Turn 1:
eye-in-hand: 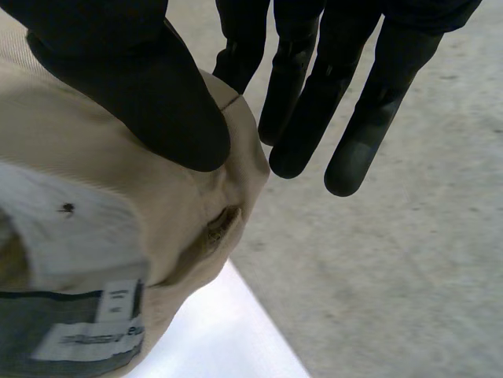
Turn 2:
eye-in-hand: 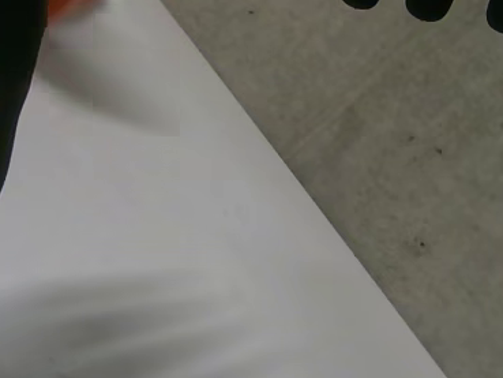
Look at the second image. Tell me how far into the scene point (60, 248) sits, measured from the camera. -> 28.1cm
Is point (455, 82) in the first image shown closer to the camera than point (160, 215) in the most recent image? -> no
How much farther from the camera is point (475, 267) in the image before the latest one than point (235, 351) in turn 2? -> 21.9cm
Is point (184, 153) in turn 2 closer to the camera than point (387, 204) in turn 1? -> yes
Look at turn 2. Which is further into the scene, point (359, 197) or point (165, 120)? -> point (359, 197)
